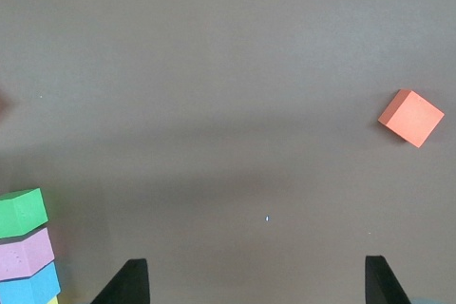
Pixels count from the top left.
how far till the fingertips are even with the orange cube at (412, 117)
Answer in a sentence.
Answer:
In the gripper's forward direction, the gap from the tips to the orange cube at (412, 117) measures 371 mm.
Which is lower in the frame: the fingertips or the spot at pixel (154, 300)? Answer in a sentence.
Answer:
In the frame, the spot at pixel (154, 300) appears lower than the fingertips.
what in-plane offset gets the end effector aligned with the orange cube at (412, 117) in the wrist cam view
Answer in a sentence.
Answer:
To line the gripper up with the orange cube at (412, 117), it should move 204 mm right and 35 mm up.
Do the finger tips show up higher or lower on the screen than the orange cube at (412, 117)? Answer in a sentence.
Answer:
In the picture, the finger tips appear lower than the orange cube at (412, 117).
